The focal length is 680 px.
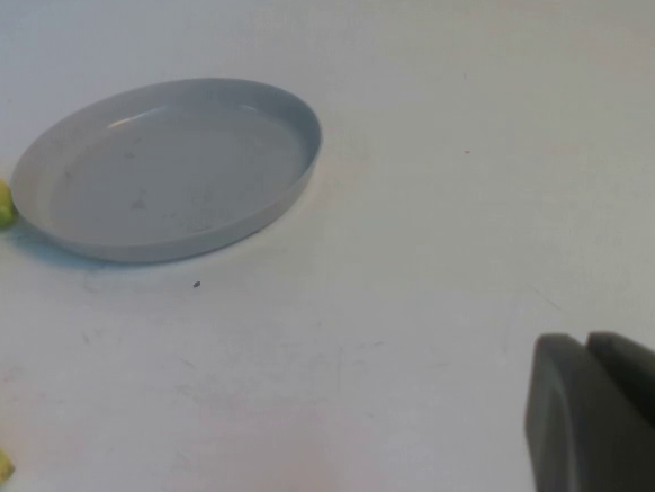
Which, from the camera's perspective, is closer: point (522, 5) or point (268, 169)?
point (268, 169)

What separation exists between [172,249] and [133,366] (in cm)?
7.1

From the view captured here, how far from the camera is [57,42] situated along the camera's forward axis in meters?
0.62

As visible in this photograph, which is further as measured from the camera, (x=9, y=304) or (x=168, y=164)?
(x=168, y=164)

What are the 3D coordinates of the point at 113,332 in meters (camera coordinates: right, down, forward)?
(-0.104, 0.042, 0.331)

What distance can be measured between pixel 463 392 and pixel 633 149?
21.4 centimetres

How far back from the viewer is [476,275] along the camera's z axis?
1.114 feet

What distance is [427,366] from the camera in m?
0.30

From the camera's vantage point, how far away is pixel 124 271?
14.38 inches

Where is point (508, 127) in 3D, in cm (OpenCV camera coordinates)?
(11.6, -7.6, 44.3)

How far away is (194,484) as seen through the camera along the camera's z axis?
0.26 metres

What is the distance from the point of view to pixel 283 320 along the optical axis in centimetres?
32.7

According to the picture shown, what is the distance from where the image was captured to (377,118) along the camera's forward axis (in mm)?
467

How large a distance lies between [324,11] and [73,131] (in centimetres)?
26.8

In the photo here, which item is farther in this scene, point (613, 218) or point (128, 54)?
point (128, 54)

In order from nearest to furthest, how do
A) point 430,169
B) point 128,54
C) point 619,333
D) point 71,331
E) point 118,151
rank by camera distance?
point 619,333
point 71,331
point 430,169
point 118,151
point 128,54

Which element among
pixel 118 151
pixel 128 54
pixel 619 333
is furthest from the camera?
pixel 128 54

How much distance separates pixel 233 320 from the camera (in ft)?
1.08

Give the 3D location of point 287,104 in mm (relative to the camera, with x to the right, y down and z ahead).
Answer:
(-27, -96, 465)

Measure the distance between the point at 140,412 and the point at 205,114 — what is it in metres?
0.25

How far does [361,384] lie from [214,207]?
15.8 cm

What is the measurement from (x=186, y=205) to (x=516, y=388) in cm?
21.8

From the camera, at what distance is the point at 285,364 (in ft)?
1.00
